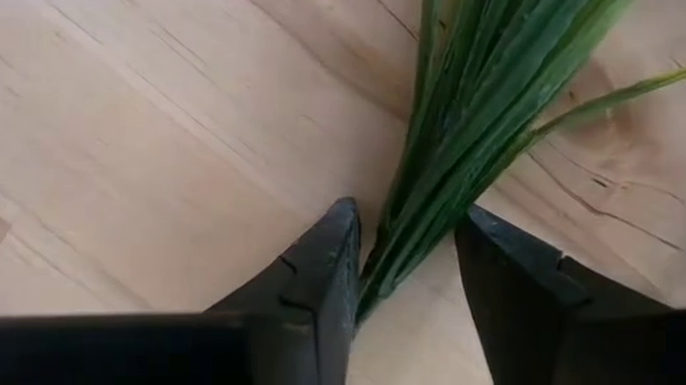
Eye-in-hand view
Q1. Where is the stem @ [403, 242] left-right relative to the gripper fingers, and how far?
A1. 0.004 meters left.

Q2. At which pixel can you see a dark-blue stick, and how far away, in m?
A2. I'd need a view that shows the dark-blue stick, and this one doesn't.

